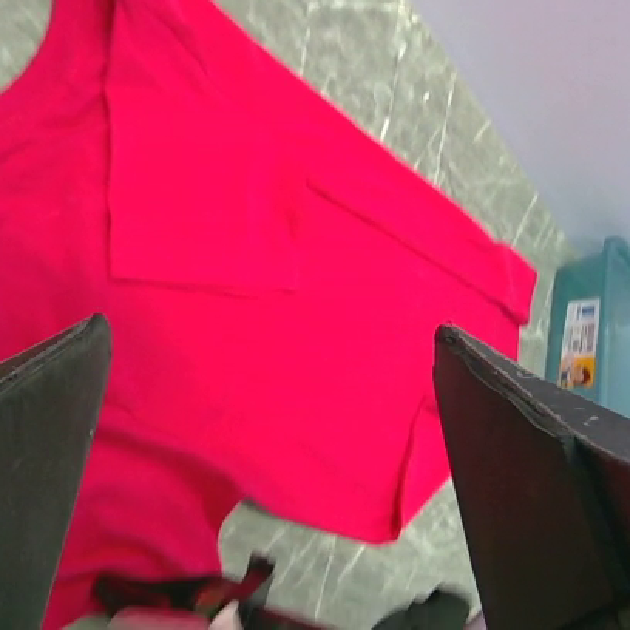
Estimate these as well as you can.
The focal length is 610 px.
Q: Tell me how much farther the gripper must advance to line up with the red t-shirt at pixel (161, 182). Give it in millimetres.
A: The red t-shirt at pixel (161, 182) is 235 millimetres ahead.
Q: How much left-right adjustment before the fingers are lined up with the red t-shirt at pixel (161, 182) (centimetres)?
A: My estimate is 9.2 centimetres left.
